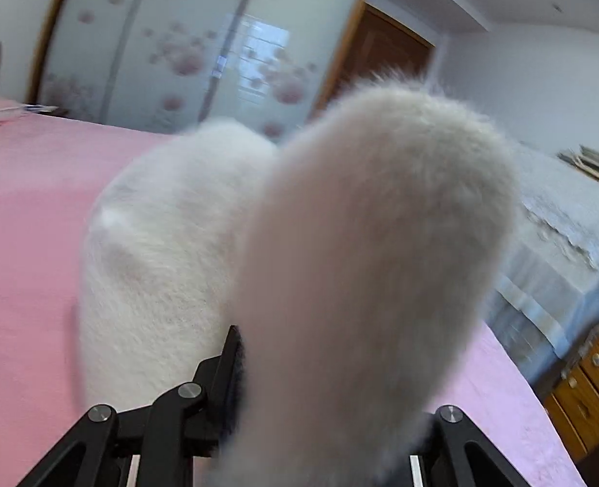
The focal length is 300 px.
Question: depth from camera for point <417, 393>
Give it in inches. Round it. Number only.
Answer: 2

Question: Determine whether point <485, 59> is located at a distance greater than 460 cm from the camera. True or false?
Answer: False

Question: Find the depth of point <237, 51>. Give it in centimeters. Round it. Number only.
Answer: 160

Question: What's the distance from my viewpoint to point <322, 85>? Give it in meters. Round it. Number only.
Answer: 1.84

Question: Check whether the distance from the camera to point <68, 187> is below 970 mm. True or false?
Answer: True

